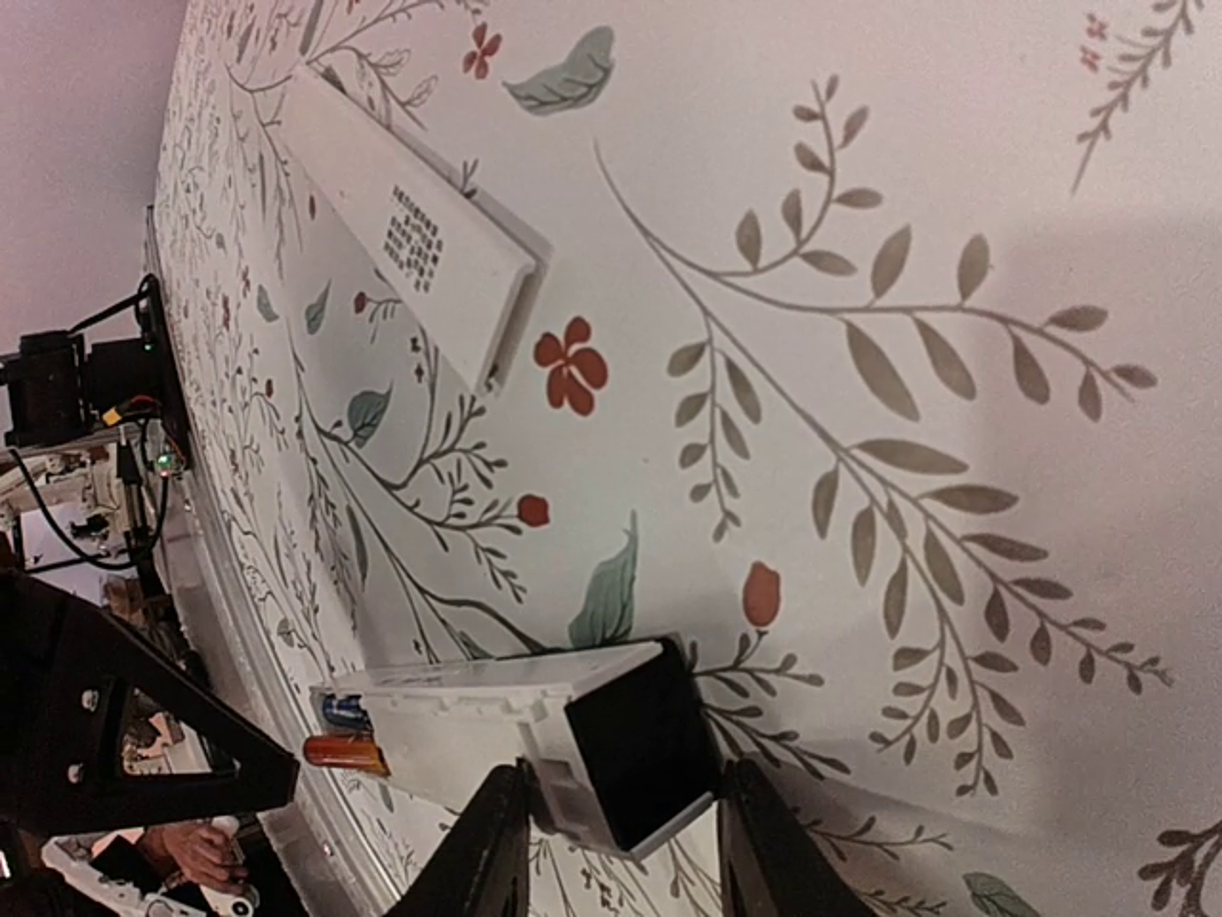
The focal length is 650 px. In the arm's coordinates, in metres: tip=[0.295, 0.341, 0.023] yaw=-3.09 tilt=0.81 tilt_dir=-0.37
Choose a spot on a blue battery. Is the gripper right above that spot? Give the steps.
Blue battery: at (340, 711)
Spot straight below the gripper: (621, 791)
Offset right in the image: about -0.106 m
Offset up in the image: about -0.029 m (measured parallel to the ground, though from here the point appears above the landing spot)
Image right, in the arm's axes = (cos(yaw), sin(yaw)) = (cos(-3.09), sin(-3.09)) = (-0.999, -0.052)
Image up, in the arm's axes = (-sin(yaw), cos(yaw)) = (0.052, -0.999)
Move = offset right * image right + offset up * image up = -0.106 * (-0.999, -0.052) + (-0.029) * (0.052, -0.999) = (0.104, 0.034) m
New position = tip + move = (0.295, 0.341) + (0.104, 0.034) = (0.399, 0.375) m
Distance to move = sqrt(0.104^2 + 0.034^2) = 0.109 m
Lined up (within 0.02 m)? 0.109 >= 0.02, so no
